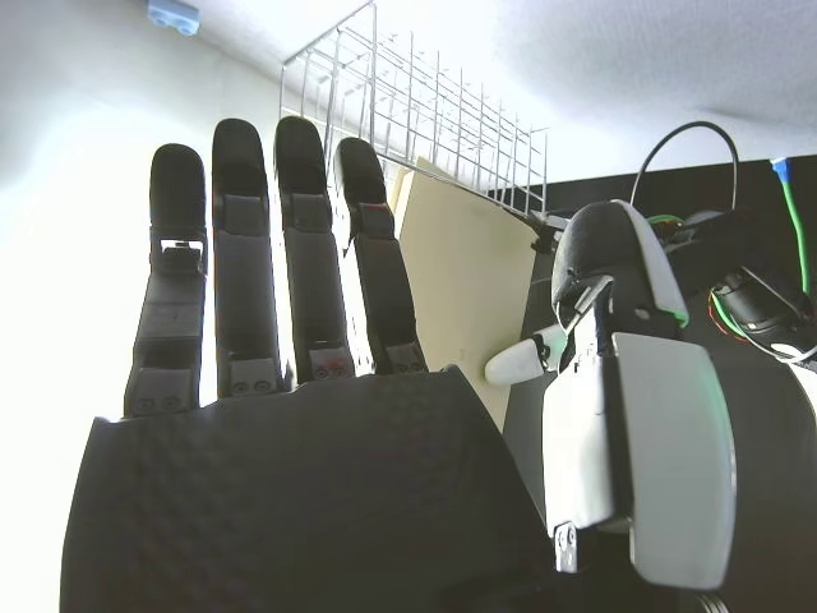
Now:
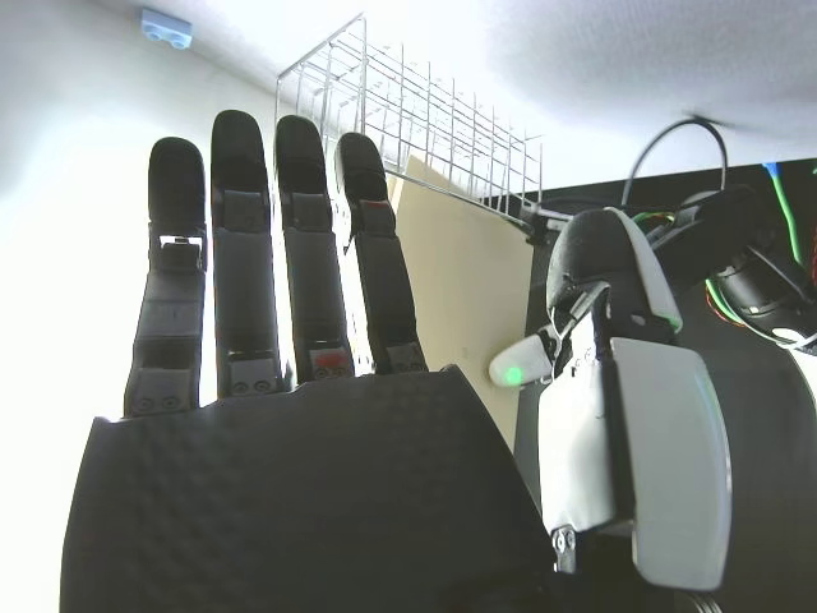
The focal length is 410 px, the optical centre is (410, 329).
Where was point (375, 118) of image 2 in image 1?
[382, 107]
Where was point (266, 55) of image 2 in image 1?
[273, 41]
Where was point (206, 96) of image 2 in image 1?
[210, 85]
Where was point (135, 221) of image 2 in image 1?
[141, 211]
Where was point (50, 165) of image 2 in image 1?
[56, 154]
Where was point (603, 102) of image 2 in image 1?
[613, 94]
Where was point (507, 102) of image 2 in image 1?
[516, 93]
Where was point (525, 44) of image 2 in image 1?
[535, 33]
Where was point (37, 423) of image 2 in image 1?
[44, 411]
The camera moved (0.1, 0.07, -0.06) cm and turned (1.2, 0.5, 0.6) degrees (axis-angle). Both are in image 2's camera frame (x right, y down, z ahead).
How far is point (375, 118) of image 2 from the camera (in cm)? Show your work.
Same point in image 1: (382, 107)
Lens distortion: small
With the camera's turn undone = (382, 107) rotated by (-1.2, -0.5, -0.6) degrees = (376, 118)
Disparity in x = 376 - 375 = 1 px, too small to triangulate
Depth: about 37.6 cm
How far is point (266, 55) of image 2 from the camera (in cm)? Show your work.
Same point in image 1: (273, 41)
Lens distortion: too large to triangulate
Depth: about 31.3 cm
